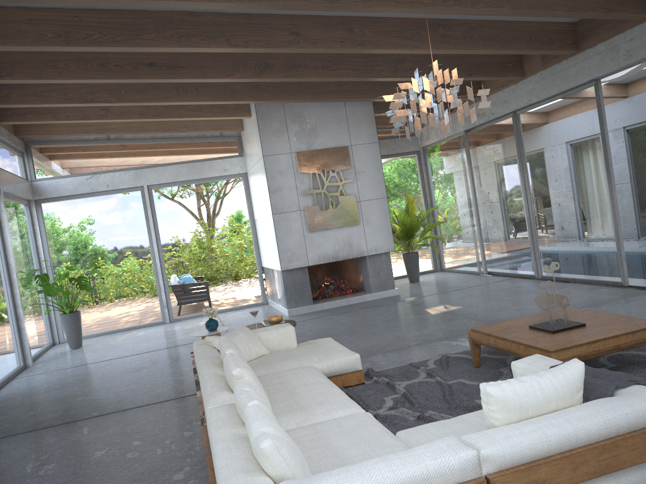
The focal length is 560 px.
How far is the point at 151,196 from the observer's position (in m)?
10.7

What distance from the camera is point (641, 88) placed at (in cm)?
1166

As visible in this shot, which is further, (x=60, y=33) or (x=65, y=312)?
(x=65, y=312)

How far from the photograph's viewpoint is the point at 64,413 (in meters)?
5.45

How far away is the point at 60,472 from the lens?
12.9ft

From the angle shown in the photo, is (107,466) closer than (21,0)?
Yes

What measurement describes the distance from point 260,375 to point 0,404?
367 cm

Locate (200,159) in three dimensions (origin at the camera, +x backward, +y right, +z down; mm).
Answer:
(-11026, -2418, -1635)

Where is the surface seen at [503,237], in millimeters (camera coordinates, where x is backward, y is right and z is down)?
(-9928, 3196, -84)

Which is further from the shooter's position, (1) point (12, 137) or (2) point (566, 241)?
(1) point (12, 137)

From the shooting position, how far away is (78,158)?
412 inches

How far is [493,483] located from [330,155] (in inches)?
305

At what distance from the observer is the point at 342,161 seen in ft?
31.1

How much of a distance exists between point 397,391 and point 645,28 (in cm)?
503

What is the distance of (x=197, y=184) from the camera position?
36.1 feet

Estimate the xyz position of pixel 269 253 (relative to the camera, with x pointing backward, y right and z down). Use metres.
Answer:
(-10.10, -0.96, 0.21)

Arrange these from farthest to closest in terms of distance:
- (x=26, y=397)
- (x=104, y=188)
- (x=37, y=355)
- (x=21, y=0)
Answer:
(x=104, y=188), (x=37, y=355), (x=26, y=397), (x=21, y=0)

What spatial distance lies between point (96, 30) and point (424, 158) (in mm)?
7863

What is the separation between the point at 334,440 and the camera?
2.92m

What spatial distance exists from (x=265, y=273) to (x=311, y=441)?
8.20 meters

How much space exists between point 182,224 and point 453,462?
950cm

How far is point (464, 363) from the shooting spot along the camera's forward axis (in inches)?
196

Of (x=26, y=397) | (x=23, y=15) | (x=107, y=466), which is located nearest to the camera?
(x=107, y=466)
